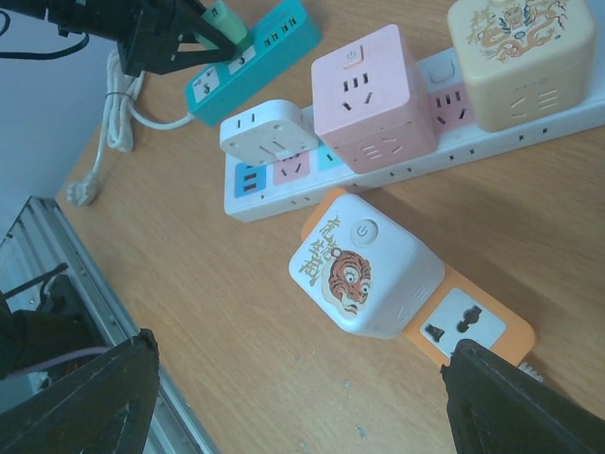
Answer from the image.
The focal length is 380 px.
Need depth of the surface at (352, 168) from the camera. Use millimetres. 262
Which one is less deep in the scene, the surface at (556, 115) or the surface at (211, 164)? surface at (556, 115)
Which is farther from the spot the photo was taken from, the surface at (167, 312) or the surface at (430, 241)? surface at (167, 312)
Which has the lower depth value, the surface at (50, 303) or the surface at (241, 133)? surface at (241, 133)
